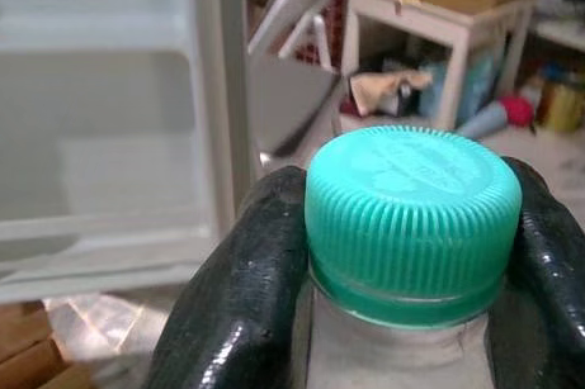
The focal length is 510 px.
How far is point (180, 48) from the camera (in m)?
0.570
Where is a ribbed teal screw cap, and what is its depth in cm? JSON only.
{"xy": [415, 208], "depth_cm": 6.3}
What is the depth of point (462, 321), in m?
0.071
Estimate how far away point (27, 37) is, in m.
0.548
